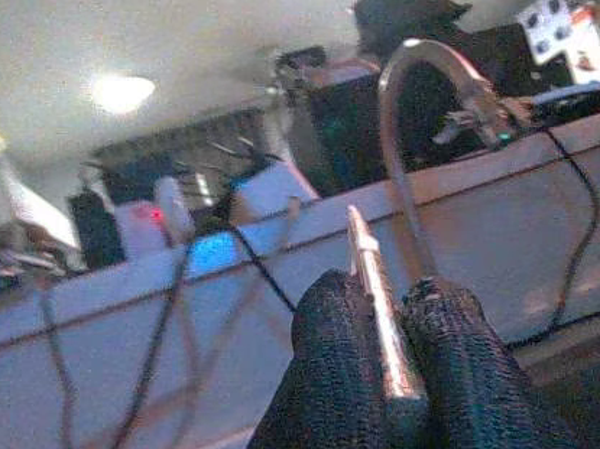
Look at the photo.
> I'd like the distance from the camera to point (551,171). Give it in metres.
0.656 m.
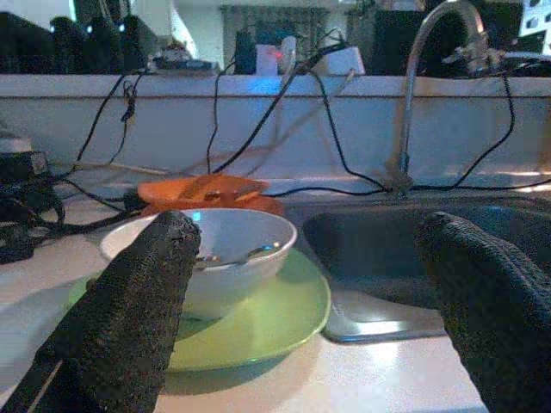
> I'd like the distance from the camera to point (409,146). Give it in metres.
0.703 m.
